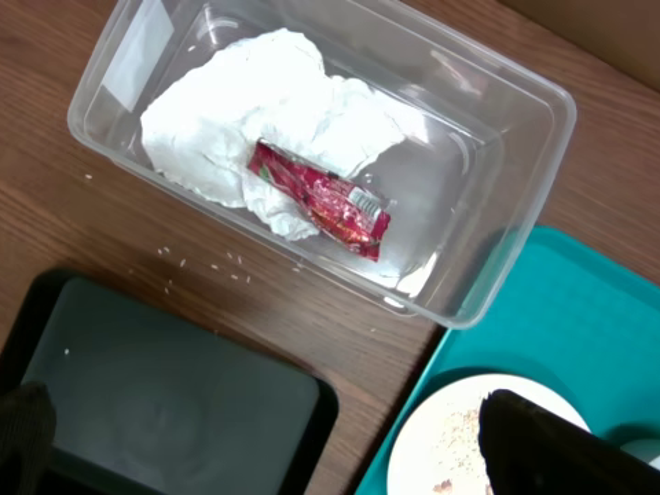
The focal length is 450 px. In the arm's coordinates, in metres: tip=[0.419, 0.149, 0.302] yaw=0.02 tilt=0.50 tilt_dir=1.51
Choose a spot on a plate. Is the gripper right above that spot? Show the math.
Plate: pixel (440, 428)
Going straight down, the gripper lands at: (254, 302)
Error right in the picture ≈ 0.166 m
Error up in the picture ≈ -0.110 m
Picture right, in the arm's axes = (cos(yaw), sin(yaw)) = (cos(0.02), sin(0.02)) = (1.000, 0.020)
Picture up, in the arm's axes = (-sin(yaw), cos(yaw)) = (-0.020, 1.000)
Move = error right × picture right + error up × picture up = 0.166 × (1.000, 0.020) + (-0.110) × (-0.020, 1.000) = (0.168, -0.107) m
Goal = tip + move = (0.419, 0.149) + (0.168, -0.107) = (0.587, 0.042) m
Distance to move = √(0.168² + (-0.107)²) = 0.199 m
Lined up (within 0.02 m)? 0.199 ≥ 0.02, so no
